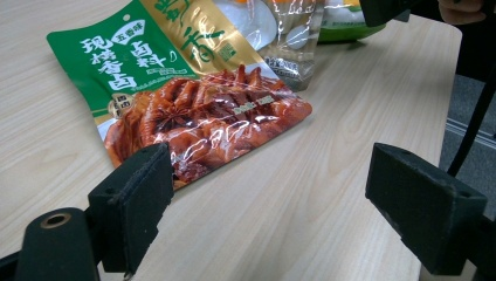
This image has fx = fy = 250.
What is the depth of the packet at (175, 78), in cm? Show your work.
Real size ≈ 14.9 cm
Endpoints: (95, 122), (245, 41)
Size in pixels = √((245 − 95)² + (122 − 41)²) = 170 px
Depth = focal length × real size / size in pixels = 250 × 14.9 / 170 = 21.9 cm
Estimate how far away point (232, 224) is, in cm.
16.3
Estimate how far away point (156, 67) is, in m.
0.245
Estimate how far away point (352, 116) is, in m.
0.233
